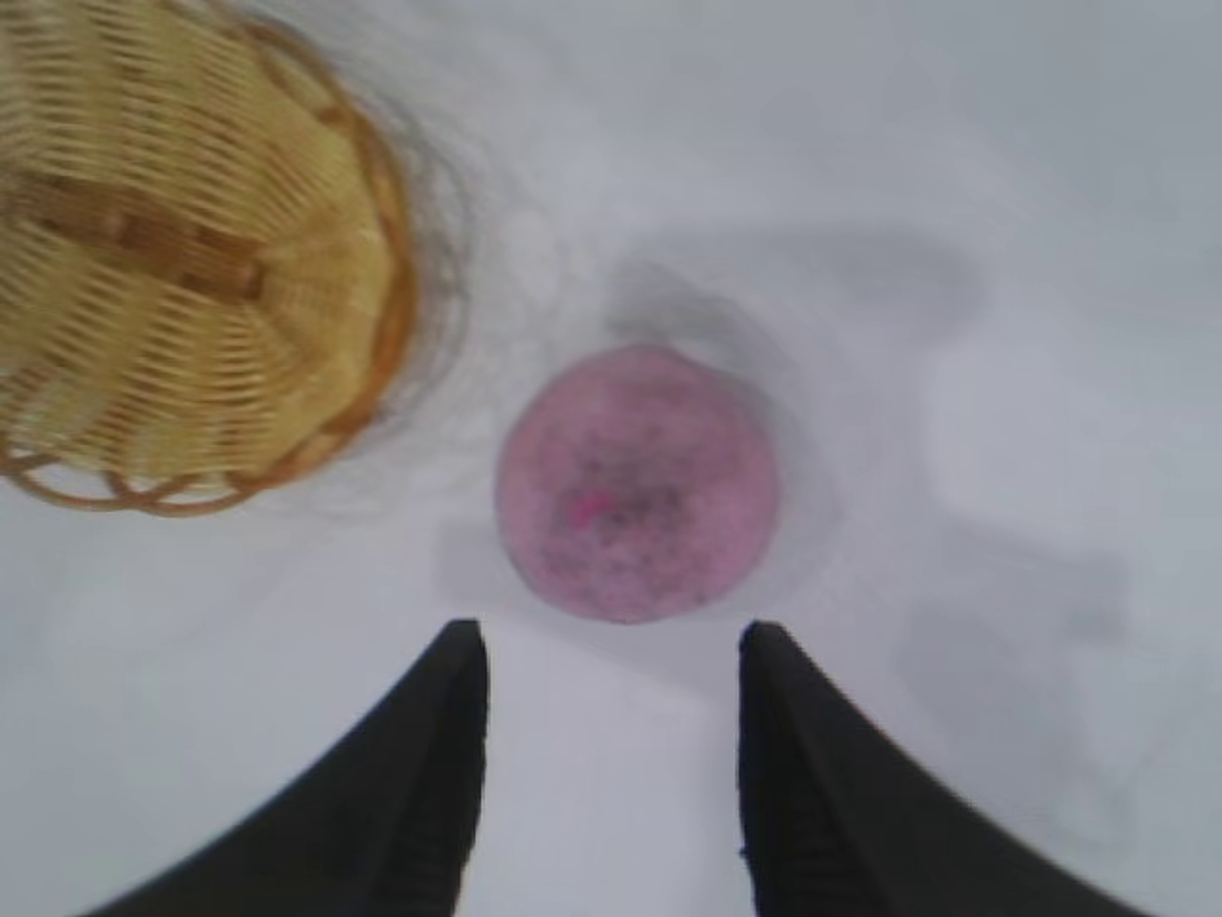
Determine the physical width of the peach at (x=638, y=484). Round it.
0.06m
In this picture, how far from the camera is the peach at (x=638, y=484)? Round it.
0.19m
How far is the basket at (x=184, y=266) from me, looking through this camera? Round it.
0.24m
